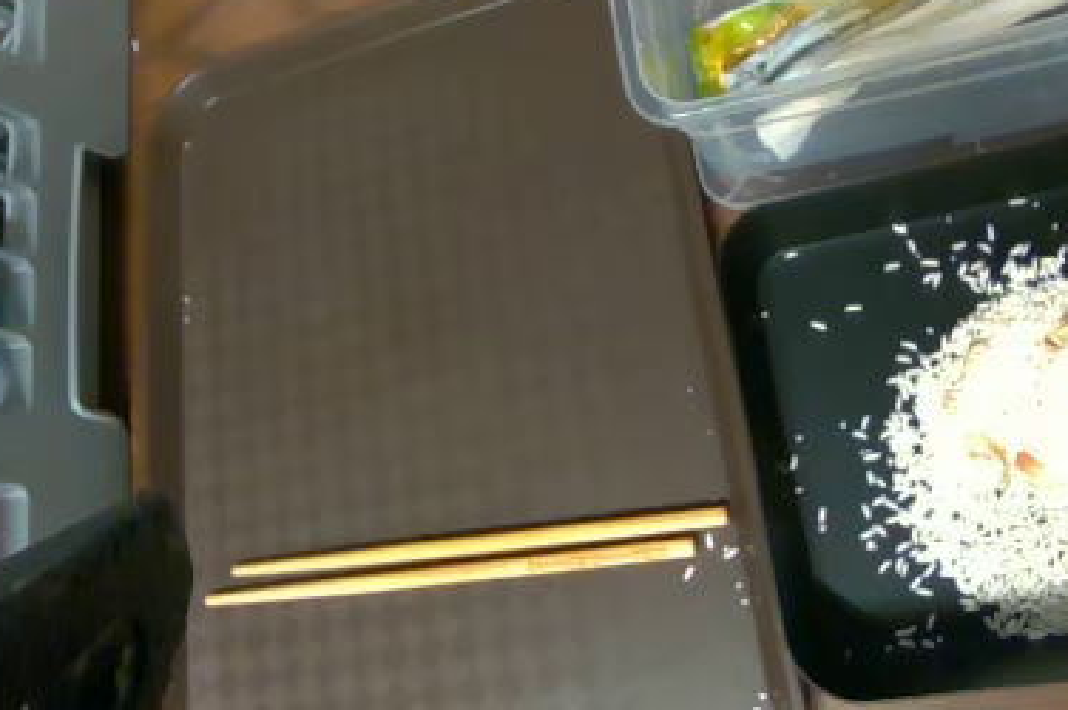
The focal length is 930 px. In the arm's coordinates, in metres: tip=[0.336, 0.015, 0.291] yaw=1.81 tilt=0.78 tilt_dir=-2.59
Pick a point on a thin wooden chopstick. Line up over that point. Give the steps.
Thin wooden chopstick: at (634, 526)
Where the gripper would land: (851, 541)
Offset right in the image ≈ -0.089 m
Offset up in the image ≈ 0.005 m
Image right, in the arm's axes = (cos(yaw), sin(yaw)) = (cos(1.81), sin(1.81)) = (-0.237, 0.972)
Image up, in the arm's axes = (-sin(yaw), cos(yaw)) = (-0.972, -0.237)
Move = offset right · image right + offset up · image up = -0.089 · (-0.237, 0.972) + 0.005 · (-0.972, -0.237) = (0.016, -0.088) m
New position = tip + move = (0.336, 0.015) + (0.016, -0.088) = (0.352, -0.073) m
Distance to move = √(0.016² + (-0.088)²) = 0.089 m
Lined up to begin with (within 0.02 m)? 0.089 ≥ 0.02, so no
